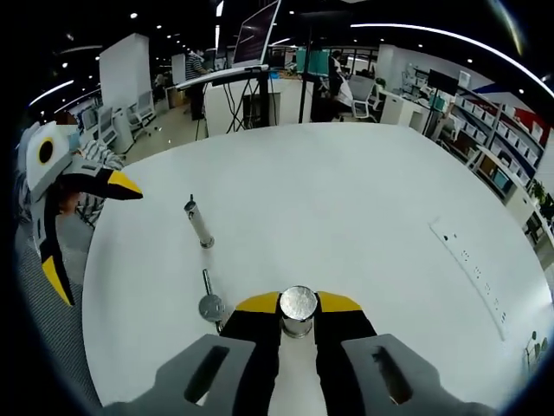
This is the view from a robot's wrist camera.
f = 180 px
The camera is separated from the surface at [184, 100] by 3.420 m.
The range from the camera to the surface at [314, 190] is 0.290 m.
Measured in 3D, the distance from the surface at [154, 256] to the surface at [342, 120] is 2.562 m.
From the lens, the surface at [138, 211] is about 0.236 m away.
